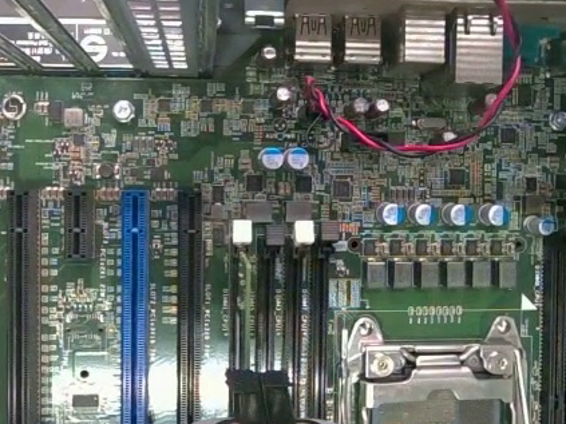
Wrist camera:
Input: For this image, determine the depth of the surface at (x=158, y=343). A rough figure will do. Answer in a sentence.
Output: The depth of the surface at (x=158, y=343) is 199mm.
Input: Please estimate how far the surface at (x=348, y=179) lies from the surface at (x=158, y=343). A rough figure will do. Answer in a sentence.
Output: Between the surface at (x=348, y=179) and the surface at (x=158, y=343), the distance is 96mm.
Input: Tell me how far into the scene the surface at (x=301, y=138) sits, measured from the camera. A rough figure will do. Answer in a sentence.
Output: From the viewpoint of this photo, the surface at (x=301, y=138) is 204mm away.
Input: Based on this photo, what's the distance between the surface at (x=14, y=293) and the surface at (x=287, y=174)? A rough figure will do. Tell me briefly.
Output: Straight-line distance, the surface at (x=14, y=293) to the surface at (x=287, y=174): 112mm.
